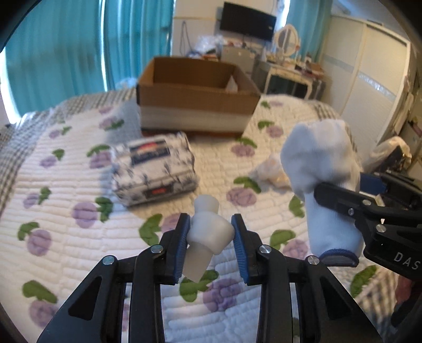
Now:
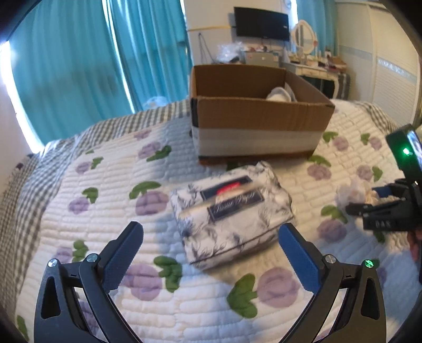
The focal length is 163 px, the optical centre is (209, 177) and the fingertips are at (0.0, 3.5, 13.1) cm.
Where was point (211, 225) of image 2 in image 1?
[131, 168]
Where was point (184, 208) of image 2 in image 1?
[117, 156]
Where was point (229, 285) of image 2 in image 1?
[142, 220]
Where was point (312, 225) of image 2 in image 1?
[222, 190]
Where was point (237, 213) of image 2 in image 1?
[149, 161]
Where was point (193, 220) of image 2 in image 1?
[120, 164]
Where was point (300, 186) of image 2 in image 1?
[219, 158]
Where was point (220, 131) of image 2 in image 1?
[155, 109]
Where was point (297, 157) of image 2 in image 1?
[224, 136]
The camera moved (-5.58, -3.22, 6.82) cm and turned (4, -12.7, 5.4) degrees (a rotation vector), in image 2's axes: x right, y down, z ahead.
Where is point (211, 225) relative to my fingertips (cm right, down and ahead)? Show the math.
Same point in image 1: (131, 168)
Lens distortion: small
With the camera's turn undone = (131, 168) rotated by (-4, 12.7, -5.4) degrees = (172, 185)
Parallax in y = 185 - 225 = -40 px
Pixels from centre = 185 - 177 = 8 px
Depth = (focal length * move down - pixels from centre * move ahead) / parallax = (163 * (-3.22) - 8 * 6.82) / (-40) = (-524.86 - 54.56) / (-40) = -579.42 / (-40) = 14.5 cm
Right of the camera ≈ 0.3 cm
Down from the camera ≈ 4.4 cm
Offset = (right, down, depth) - fingertips = (0.3, 4.4, 14.5) - (0.0, 3.5, 13.1) = (0.3, 0.9, 1.4) cm
Is that point where the fingertips would close? maybe
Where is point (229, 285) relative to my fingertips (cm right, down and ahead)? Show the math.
Same point in image 1: (142, 220)
Lens distortion: too large to triangulate
Estimated depth ≈ 13.6 cm
Right of the camera ≈ 2.0 cm
Down from the camera ≈ 10.8 cm
Offset = (right, down, depth) - fingertips = (2.0, 10.8, 13.6) - (0.0, 3.5, 13.1) = (2.0, 7.3, 0.5) cm
Is that point where the fingertips would close? no
